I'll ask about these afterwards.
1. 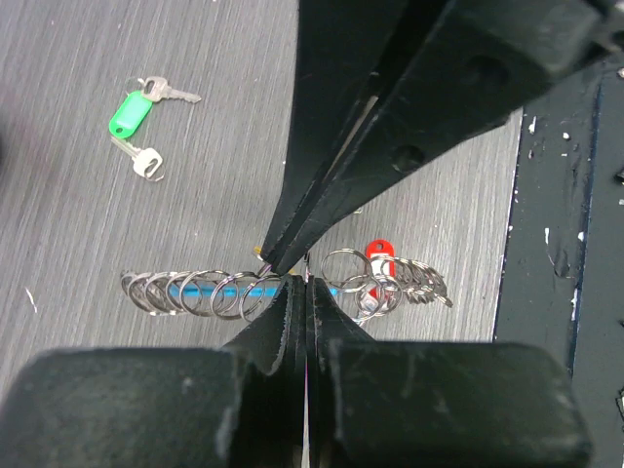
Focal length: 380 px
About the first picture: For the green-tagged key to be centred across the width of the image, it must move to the right.
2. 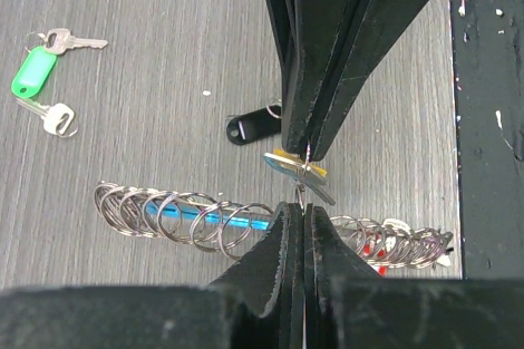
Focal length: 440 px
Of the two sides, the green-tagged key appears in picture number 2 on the left.
